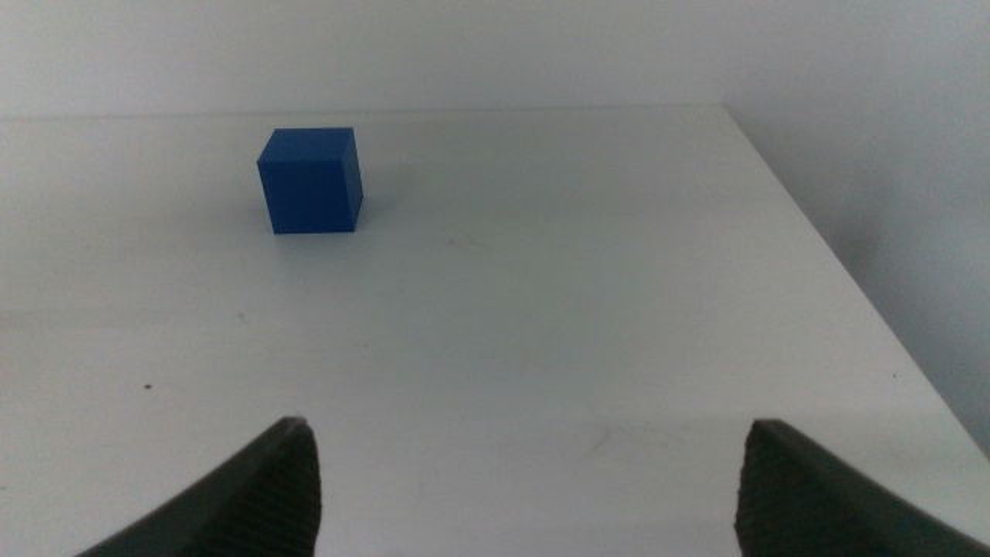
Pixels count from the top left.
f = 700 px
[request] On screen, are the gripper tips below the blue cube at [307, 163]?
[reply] Yes.
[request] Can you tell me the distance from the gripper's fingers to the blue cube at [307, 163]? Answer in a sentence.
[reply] The separation between the fingertips and the blue cube at [307, 163] measures 0.345 m.
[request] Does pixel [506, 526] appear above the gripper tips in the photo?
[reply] No.
